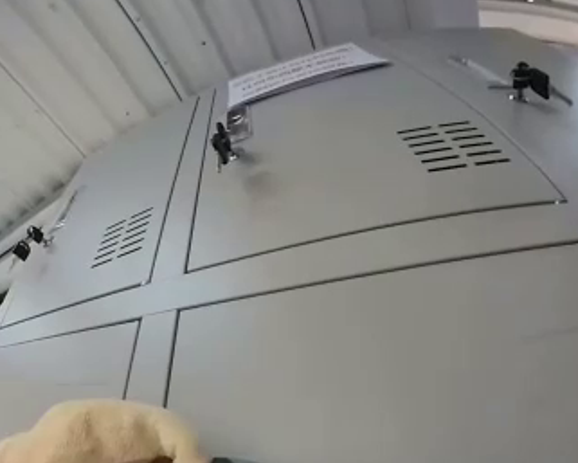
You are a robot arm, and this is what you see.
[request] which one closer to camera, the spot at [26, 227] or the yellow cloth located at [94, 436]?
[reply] Pretty sure it's the yellow cloth located at [94, 436].
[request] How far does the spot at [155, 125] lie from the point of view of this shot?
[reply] It's 45.4 cm away.
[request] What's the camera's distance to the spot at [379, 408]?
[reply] The spot at [379, 408] sits about 9.8 cm away.
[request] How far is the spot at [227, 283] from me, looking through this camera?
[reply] Somewhere near 16.0 cm.
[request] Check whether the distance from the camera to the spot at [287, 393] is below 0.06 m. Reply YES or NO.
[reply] NO
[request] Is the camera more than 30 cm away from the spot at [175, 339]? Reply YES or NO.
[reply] NO
